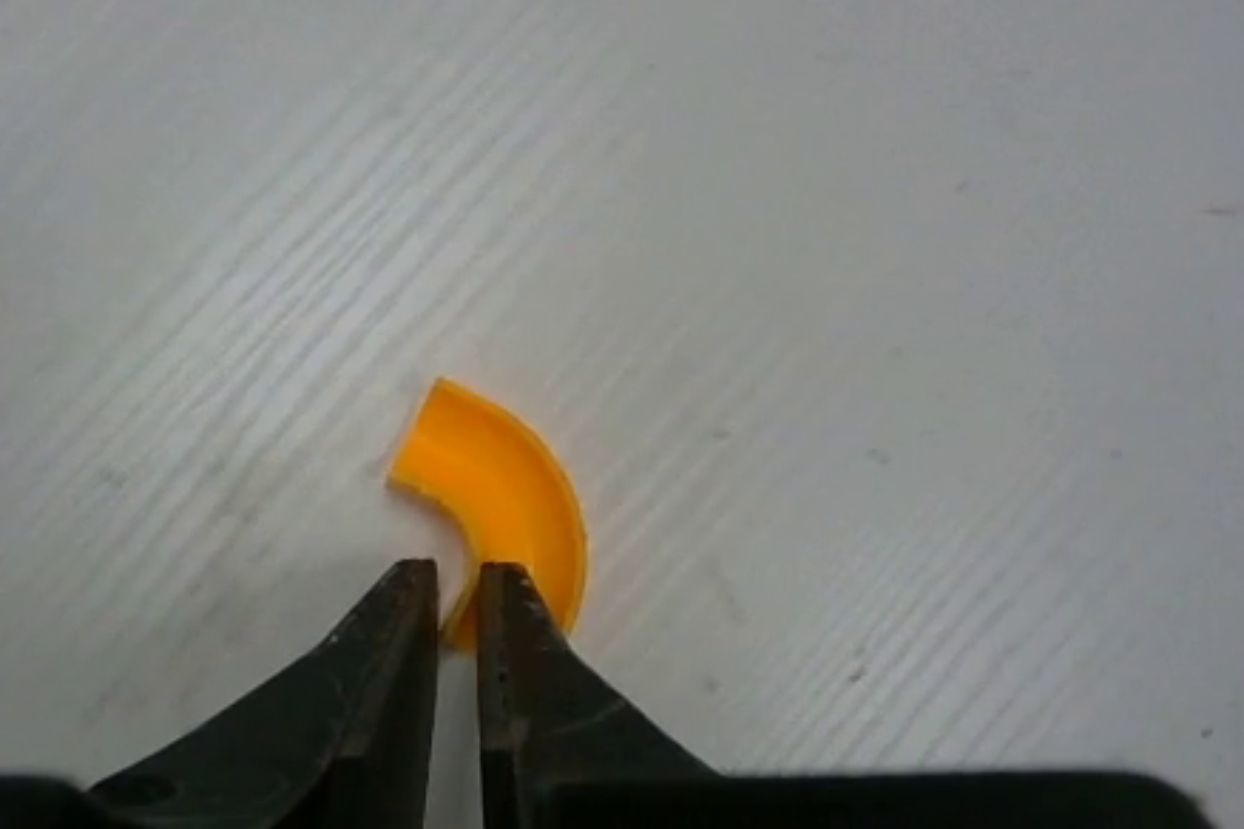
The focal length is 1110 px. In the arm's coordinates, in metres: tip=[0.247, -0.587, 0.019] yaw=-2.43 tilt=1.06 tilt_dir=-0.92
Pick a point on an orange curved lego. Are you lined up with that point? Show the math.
Orange curved lego: at (472, 461)
Going straight down, the gripper lands at: (466, 588)
Offset right in the picture ≈ 0.001 m
Offset up in the picture ≈ 0.018 m
Picture right, in the arm's axes = (cos(yaw), sin(yaw)) = (cos(-2.43), sin(-2.43)) = (-0.757, -0.653)
Picture up, in the arm's axes = (-sin(yaw), cos(yaw)) = (0.653, -0.757)
Move = offset right × picture right + offset up × picture up = 0.001 × (-0.757, -0.653) + 0.018 × (0.653, -0.757) = (0.011, -0.014) m
Goal = tip + move = (0.247, -0.587) + (0.011, -0.014) = (0.258, -0.601) m
Length of the move = √(0.011² + (-0.014)²) = 0.018 m
Lined up (within 0.02 m)? 0.018 < 0.02, so yes
